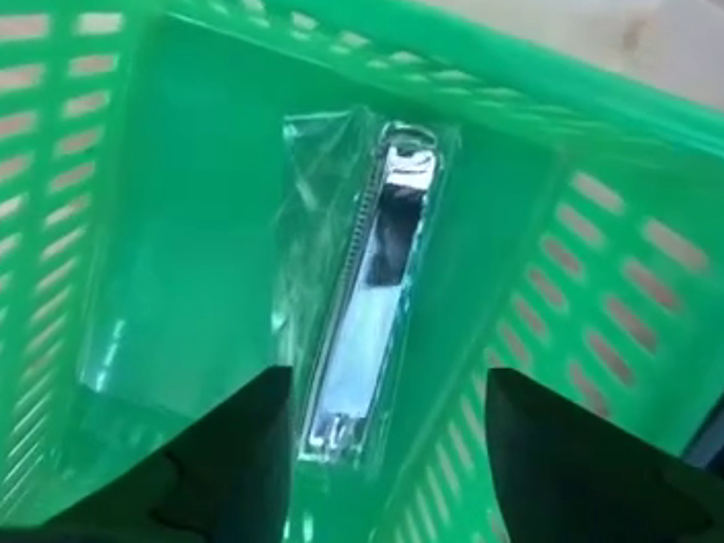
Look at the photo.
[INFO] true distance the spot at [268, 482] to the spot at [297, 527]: 93 mm
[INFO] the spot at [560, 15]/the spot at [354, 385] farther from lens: The spot at [354, 385]
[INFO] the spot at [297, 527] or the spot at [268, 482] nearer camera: The spot at [268, 482]
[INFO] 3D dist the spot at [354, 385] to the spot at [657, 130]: 88 mm
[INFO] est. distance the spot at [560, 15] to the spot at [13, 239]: 104 mm
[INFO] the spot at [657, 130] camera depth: 80 mm
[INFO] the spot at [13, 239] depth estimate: 103 mm
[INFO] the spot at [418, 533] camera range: 154 mm
